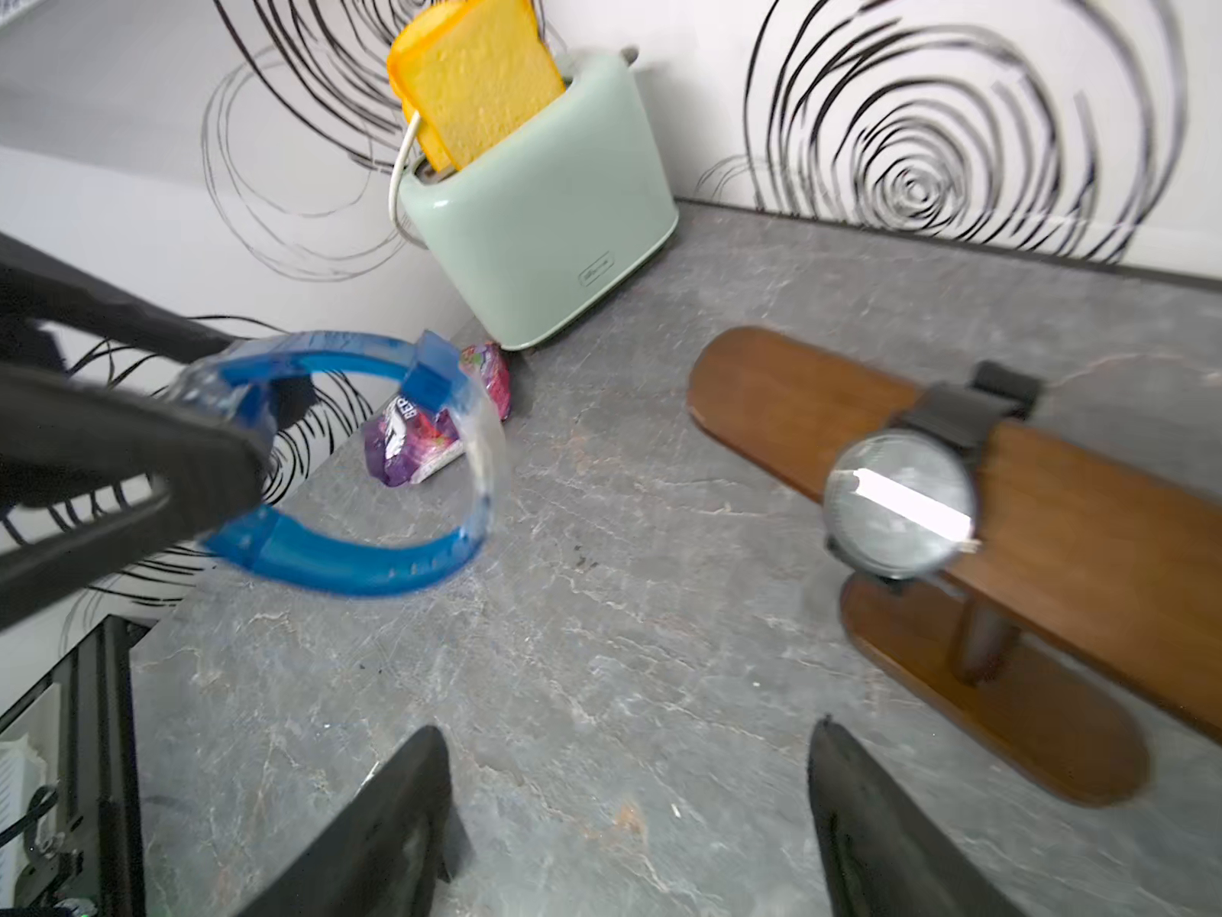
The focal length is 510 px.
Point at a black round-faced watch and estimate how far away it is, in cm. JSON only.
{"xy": [902, 479], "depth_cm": 14.8}
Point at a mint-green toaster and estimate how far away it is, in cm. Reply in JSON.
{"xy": [551, 218], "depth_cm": 44.3}
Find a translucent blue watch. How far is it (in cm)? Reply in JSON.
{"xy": [266, 542], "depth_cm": 12.9}
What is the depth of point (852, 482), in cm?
15.8
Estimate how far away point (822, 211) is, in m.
0.502
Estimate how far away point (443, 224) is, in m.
0.420
